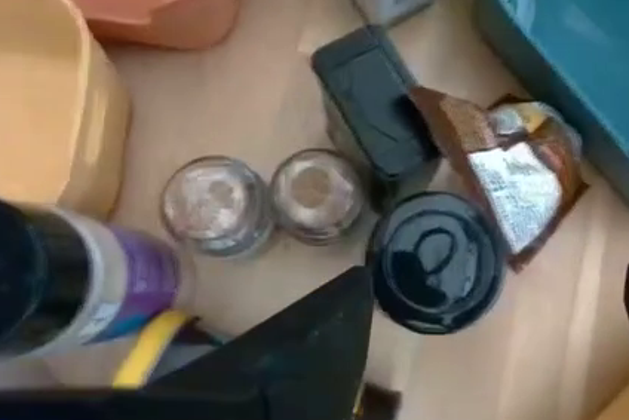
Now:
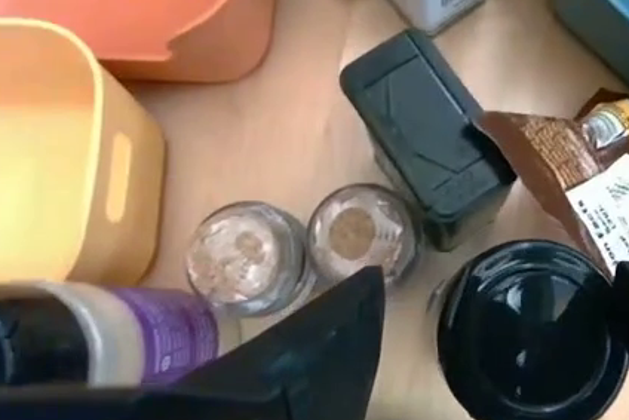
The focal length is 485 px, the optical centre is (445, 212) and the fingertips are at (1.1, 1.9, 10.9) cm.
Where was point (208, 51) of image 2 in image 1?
[186, 21]
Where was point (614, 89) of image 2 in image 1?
[519, 95]
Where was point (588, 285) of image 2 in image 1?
[475, 226]
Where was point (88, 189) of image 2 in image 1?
[74, 135]
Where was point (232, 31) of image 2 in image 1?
[208, 6]
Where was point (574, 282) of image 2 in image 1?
[466, 223]
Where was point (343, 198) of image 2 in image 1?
[305, 158]
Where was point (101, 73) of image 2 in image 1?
[87, 32]
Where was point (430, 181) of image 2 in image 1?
[380, 148]
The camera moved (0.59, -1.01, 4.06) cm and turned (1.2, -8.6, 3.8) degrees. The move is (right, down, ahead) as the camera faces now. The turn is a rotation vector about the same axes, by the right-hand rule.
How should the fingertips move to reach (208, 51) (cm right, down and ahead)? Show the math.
In image 1: (186, 21)
Lens distortion: small
With the camera's turn undone = (186, 21) rotated by (-1.2, 8.6, -3.8) degrees = (264, 59)
Shift in x = 264 - 208 = 56 px
Pixels from centre = 264 - 445 = -181 px
Depth = (focal length * move right - pixels from centre * move ahead) / shift = (485 * 0.59 - (-181) * 4.06) / 56 = (286.15 - (-734.86)) / 56 = 1021.01 / 56 = 18.2 cm
Right of the camera = (x - centre x) * depth / focal length = (208 - 445) * 18.2 / 485 = -8.9 cm
Down from the camera = (y - centre y) * depth / focal length = (51 - 212) * 18.2 / 485 = -6.0 cm
From the fingertips = (right, down, depth) - fingertips = (-8.9, -6.0, 18.2) - (1.1, 1.9, 10.9) = (-10.0, -7.9, 7.3) cm
If I closed now, would that point be between the fingertips? no
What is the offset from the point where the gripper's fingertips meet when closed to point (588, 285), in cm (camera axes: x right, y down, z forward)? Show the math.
In image 1: (475, 226)
Lens distortion: small
With the camera's turn undone = (475, 226) rotated by (-1.2, 8.6, -3.8) degrees = (551, 232)
Shift in y = 232 - 285 = -53 px
Pixels from centre = 232 - 212 = 20 px
Depth = (focal length * move down - pixels from centre * move ahead) / shift = (485 * (-1.01) - 20 * 4.06) / (-53) = (-489.85 - 81.2) / (-53) = -571.05 / (-53) = 10.8 cm
Right of the camera = (x - centre x) * depth / focal length = (588 - 445) * 10.8 / 485 = 3.2 cm
Down from the camera = (y - centre y) * depth / focal length = (285 - 212) * 10.8 / 485 = 1.6 cm
From the fingertips = (right, down, depth) - fingertips = (3.2, 1.6, 10.8) - (1.1, 1.9, 10.9) = (2.1, -0.3, -0.1) cm
If I closed now, would that point be between the fingertips? maybe
